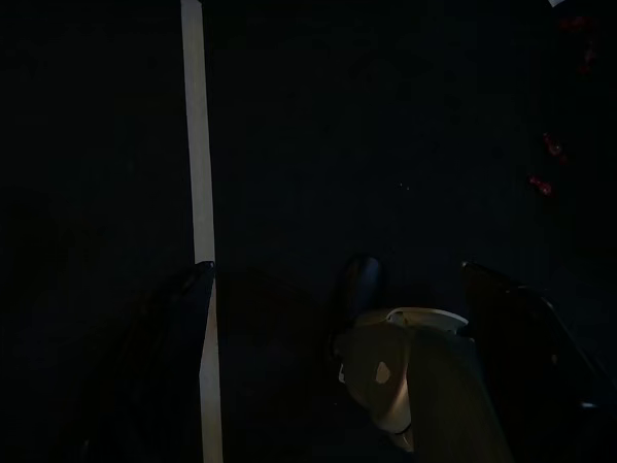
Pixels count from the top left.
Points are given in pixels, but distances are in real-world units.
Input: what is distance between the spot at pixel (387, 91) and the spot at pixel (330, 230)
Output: 0.238m
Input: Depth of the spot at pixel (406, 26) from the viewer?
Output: 0.662m
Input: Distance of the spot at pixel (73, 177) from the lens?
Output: 0.664m
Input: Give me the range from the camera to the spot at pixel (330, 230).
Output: 0.666m
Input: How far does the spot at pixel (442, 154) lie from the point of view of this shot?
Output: 0.665m
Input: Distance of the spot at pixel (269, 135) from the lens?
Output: 0.664m
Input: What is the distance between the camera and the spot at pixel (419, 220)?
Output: 0.666m
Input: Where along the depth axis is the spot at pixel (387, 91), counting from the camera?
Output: 0.663m
